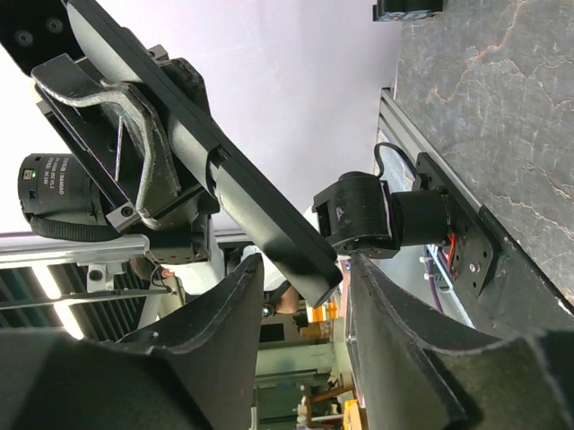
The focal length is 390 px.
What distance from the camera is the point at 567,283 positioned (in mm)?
262

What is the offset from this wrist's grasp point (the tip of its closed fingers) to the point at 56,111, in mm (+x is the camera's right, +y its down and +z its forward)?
(-132, -74, 66)

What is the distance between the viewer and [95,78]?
204mm

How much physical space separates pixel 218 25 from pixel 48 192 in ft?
1.340

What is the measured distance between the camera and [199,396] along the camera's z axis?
63 millimetres

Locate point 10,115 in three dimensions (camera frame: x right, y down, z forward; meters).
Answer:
(-0.445, -0.161, 0.649)

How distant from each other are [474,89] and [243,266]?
0.340m

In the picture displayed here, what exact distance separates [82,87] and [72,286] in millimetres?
3682

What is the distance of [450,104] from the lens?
1.373 ft

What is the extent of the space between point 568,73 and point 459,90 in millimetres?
152

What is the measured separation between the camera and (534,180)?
0.947 ft

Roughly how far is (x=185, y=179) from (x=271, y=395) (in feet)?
19.218

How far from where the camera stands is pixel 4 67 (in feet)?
1.988

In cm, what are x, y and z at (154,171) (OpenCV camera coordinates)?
(-5.7, -1.9, 17.2)

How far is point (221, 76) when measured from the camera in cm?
62.5

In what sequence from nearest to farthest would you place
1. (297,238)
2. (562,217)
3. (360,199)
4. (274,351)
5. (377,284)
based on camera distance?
(377,284) < (297,238) < (562,217) < (360,199) < (274,351)

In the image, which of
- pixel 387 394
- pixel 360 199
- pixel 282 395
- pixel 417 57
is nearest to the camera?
pixel 387 394

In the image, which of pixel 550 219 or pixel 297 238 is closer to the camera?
pixel 297 238

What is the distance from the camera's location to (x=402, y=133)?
0.576 metres

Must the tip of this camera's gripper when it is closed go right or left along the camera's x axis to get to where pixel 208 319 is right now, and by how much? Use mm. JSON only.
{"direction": "left", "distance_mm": 25}

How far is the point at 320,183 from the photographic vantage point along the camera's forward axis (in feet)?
2.485

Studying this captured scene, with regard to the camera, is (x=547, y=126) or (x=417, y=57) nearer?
(x=547, y=126)

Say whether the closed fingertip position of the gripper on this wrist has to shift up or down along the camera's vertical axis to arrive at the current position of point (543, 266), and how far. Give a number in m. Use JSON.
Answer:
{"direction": "down", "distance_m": 0.022}

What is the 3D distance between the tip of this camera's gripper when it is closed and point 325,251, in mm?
23

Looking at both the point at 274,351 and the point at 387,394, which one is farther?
the point at 274,351

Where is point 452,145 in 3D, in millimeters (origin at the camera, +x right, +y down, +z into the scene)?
(186, -78, 422)

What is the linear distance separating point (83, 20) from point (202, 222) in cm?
22.0
